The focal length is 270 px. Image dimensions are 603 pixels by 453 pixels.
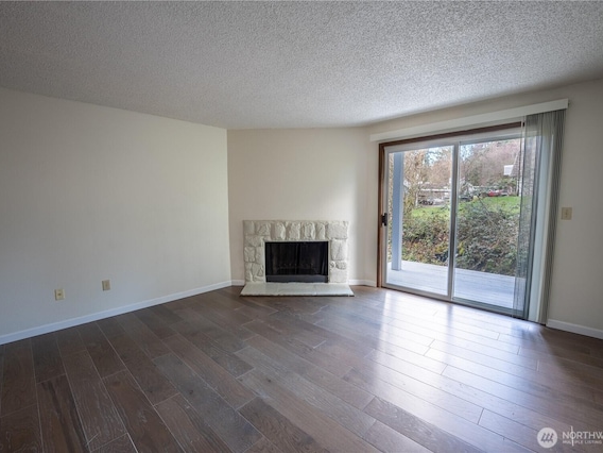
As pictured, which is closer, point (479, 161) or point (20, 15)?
point (20, 15)

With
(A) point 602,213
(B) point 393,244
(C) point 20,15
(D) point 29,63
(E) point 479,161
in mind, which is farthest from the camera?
(B) point 393,244

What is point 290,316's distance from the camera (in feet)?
9.94

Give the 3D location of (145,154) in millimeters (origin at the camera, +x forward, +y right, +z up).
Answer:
(3214, -1879, 863)

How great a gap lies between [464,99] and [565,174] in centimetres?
119

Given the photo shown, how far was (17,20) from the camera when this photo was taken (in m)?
1.54

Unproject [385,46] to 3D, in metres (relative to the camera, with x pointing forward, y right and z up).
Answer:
(1.88, 0.58, 1.24)

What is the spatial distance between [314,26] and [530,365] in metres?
2.88

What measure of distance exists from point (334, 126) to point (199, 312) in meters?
3.04

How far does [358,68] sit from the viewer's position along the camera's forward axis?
86.5 inches

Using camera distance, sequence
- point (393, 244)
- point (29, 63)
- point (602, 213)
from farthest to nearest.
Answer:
point (393, 244)
point (602, 213)
point (29, 63)

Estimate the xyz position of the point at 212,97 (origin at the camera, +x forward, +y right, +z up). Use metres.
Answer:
(2.74, -0.91, 1.32)

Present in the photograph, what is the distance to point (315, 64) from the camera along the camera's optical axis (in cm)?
212

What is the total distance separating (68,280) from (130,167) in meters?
1.36

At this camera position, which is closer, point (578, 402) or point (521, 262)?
point (578, 402)

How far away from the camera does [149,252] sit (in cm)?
330

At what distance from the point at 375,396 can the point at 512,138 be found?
2953 millimetres

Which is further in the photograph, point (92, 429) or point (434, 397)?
point (434, 397)

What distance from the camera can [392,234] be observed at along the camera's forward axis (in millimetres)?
3948

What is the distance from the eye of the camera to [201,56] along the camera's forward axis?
198 cm

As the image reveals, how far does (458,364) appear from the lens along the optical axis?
214cm

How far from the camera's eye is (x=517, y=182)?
2.94m

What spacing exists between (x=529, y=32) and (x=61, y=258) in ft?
14.1
